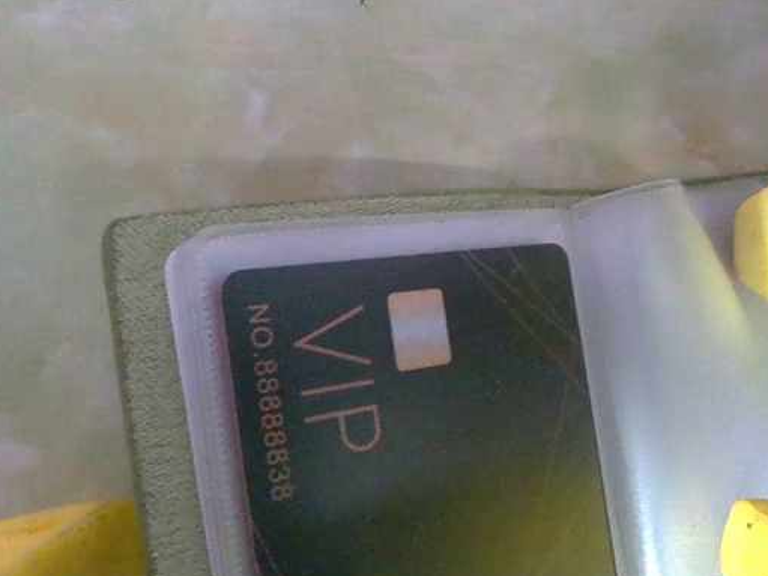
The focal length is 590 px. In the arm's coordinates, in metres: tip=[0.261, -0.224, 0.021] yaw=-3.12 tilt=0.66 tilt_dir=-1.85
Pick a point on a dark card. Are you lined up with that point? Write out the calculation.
Dark card: at (438, 504)
Going straight down, the gripper lands at: (429, 492)
Error right in the image ≈ -0.001 m
Error up in the image ≈ 0.000 m
Image right, in the arm's axes = (cos(yaw), sin(yaw)) = (cos(-3.12), sin(-3.12)) = (-1.000, -0.022)
Image up, in the arm's axes = (-sin(yaw), cos(yaw)) = (0.022, -1.000)
Move = error right * image right + error up * image up = -0.001 * (-1.000, -0.022) + 0.000 * (0.022, -1.000) = (0.001, 0.000) m
New position = tip + move = (0.261, -0.224) + (0.001, 0.000) = (0.262, -0.224) m
Distance to move = sqrt(0.001^2 + 0.000^2) = 0.001 m
Lined up (within 0.02 m)? 0.001 < 0.02, so yes
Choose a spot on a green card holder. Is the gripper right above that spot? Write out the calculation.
Green card holder: at (160, 444)
Going straight down, the gripper lands at: (429, 492)
Error right in the image ≈ -0.040 m
Error up in the image ≈ 0.009 m
Image right, in the arm's axes = (cos(yaw), sin(yaw)) = (cos(-3.12), sin(-3.12)) = (-1.000, -0.022)
Image up, in the arm's axes = (-sin(yaw), cos(yaw)) = (0.022, -1.000)
Move = error right * image right + error up * image up = -0.040 * (-1.000, -0.022) + 0.009 * (0.022, -1.000) = (0.040, -0.008) m
New position = tip + move = (0.261, -0.224) + (0.040, -0.008) = (0.301, -0.232) m
Distance to move = sqrt(0.040^2 + (-0.008)^2) = 0.041 m
Lined up (within 0.02 m)? 0.041 >= 0.02, so no
